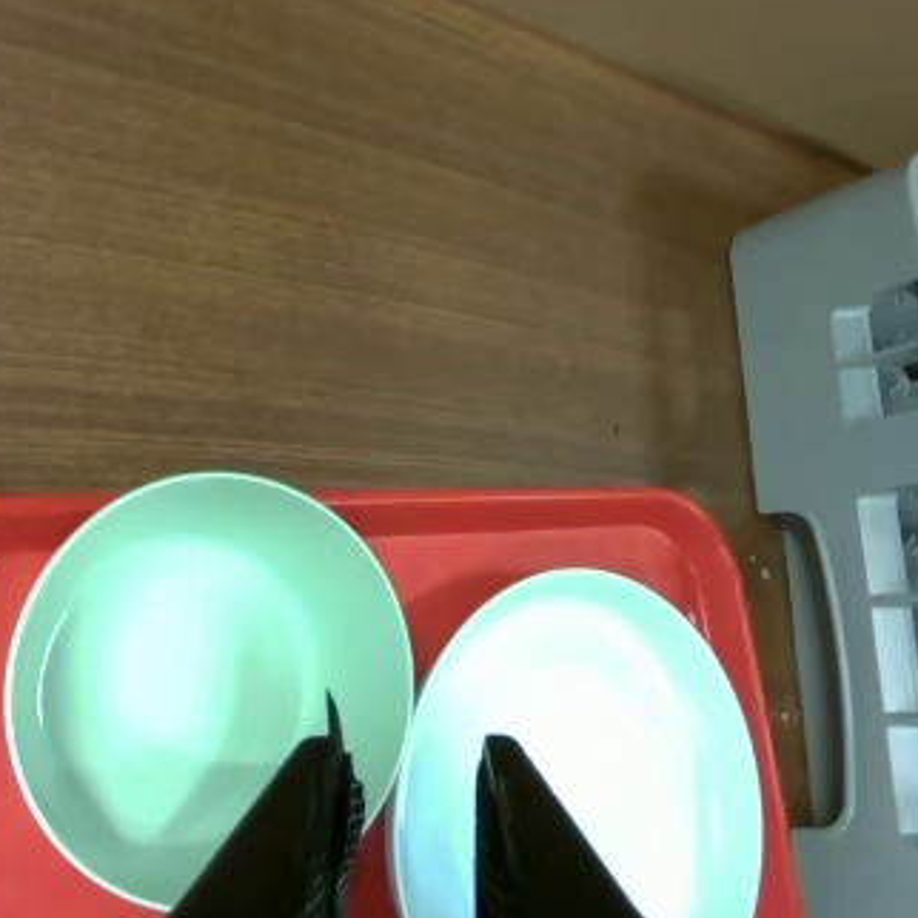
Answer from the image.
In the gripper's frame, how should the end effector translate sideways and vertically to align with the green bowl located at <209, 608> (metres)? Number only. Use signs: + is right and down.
(-0.069, 0.108)

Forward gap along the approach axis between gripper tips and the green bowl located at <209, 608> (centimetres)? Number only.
18.3

